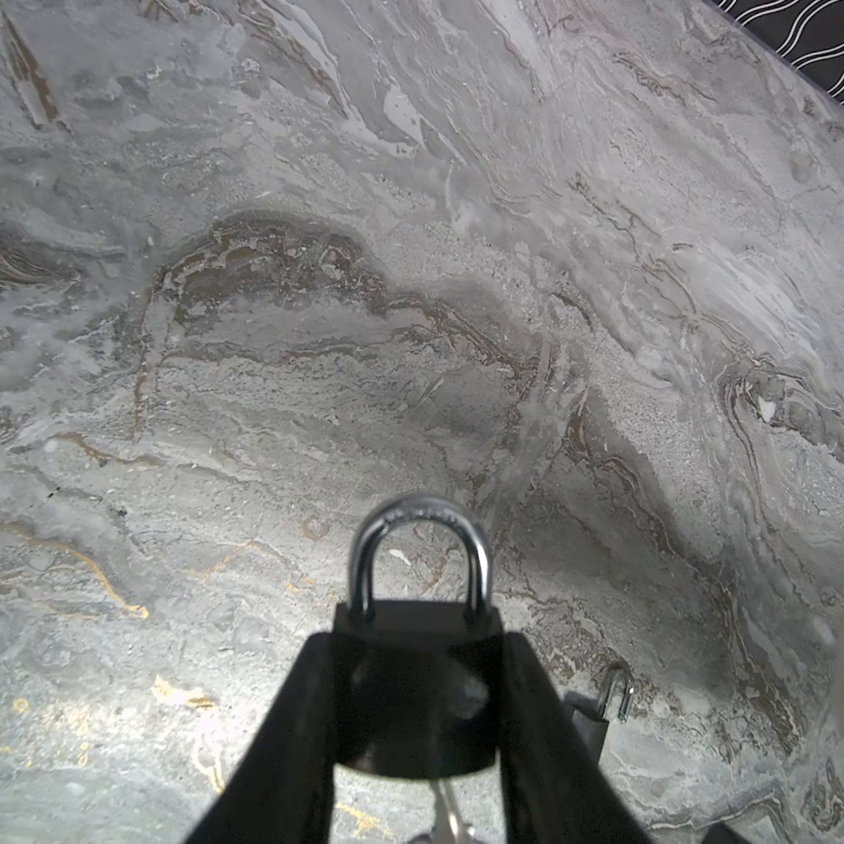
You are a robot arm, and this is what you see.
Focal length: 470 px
Q1. I'm curious how wide the padlock at [415, 652] is.
A) 31 mm B) 58 mm
A1. A

Q2. i need the depth for the padlock at [415, 652]
A) 81 mm B) 164 mm
A2. A

Q3. Give the 3D distance separating the padlock at [415, 652] and the silver shackle at [415, 508].
A) 11 mm B) 45 mm C) 6 mm D) 23 mm
A3. D

